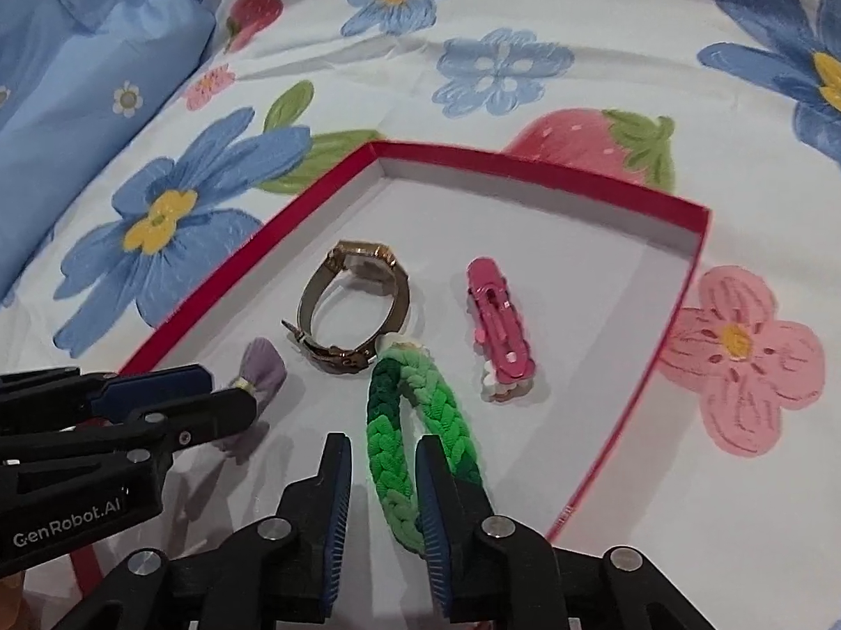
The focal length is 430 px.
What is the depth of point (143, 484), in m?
0.101
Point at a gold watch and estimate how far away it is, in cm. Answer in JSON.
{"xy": [359, 303], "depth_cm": 20.8}
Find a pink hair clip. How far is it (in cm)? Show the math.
Position in the image: (499, 324)
Edges: (473, 334), (522, 320)
Span in pixels = √((522 - 473)² + (334 - 320)²) = 51 px
Actual span ≈ 2.0 cm
Distance = focal length × actual span / span in pixels = 430 × 2.0 / 51 = 16.9 cm
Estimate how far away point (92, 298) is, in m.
0.309
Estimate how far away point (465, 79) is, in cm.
28.8
